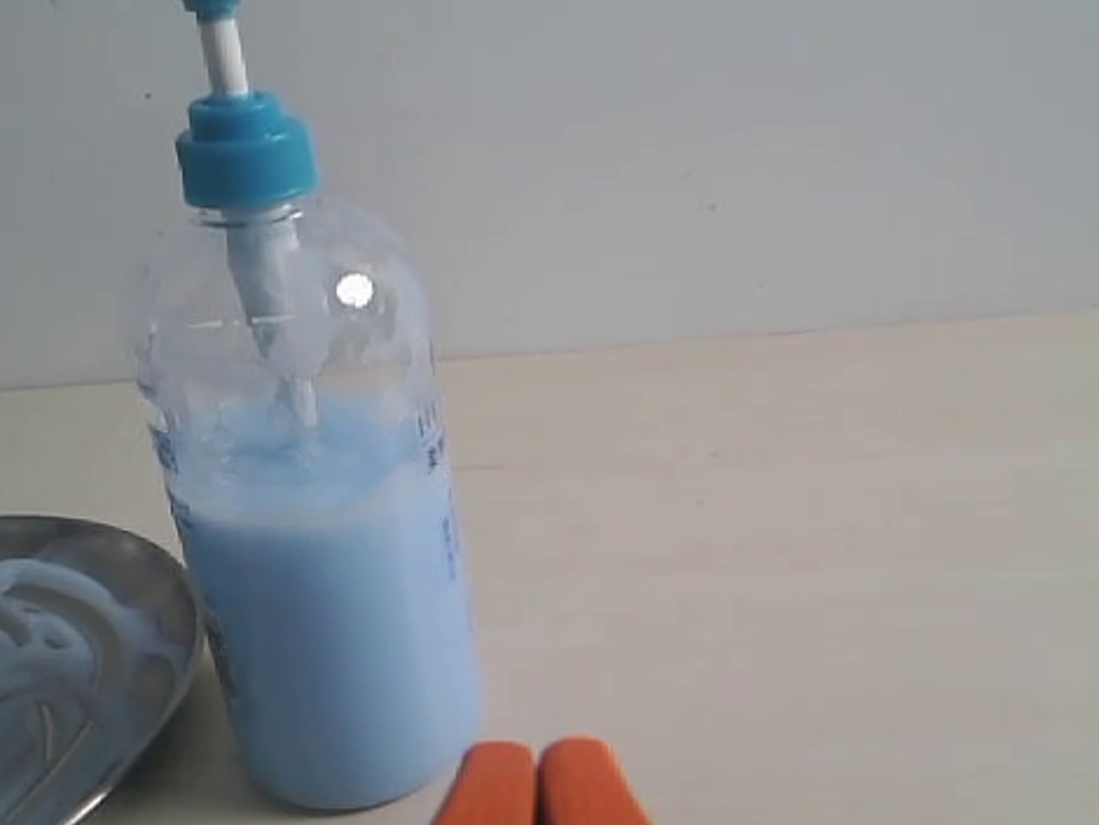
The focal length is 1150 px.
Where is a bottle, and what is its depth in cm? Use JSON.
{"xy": [284, 349], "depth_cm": 30.9}
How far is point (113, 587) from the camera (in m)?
0.500
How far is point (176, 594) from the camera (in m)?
0.483
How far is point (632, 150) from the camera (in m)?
0.622
